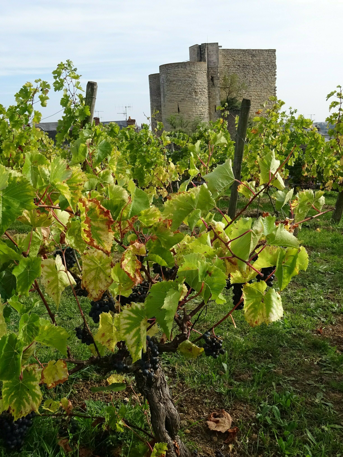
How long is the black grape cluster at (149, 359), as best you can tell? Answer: About 4.5 inches
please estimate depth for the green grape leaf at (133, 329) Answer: About 45.4 inches
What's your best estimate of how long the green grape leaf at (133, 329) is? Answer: About 5.1 inches
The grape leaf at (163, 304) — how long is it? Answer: About 5.0 inches
